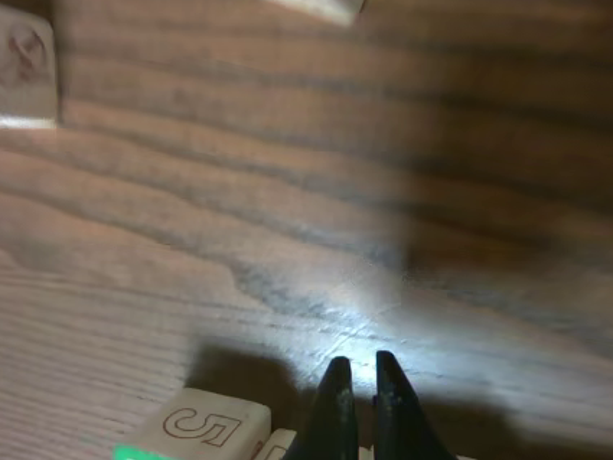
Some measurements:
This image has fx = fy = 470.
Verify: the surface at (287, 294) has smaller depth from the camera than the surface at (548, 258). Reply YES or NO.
NO
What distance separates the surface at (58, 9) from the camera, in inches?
about 5.6 inches
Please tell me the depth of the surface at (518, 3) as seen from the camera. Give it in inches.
about 4.0 inches
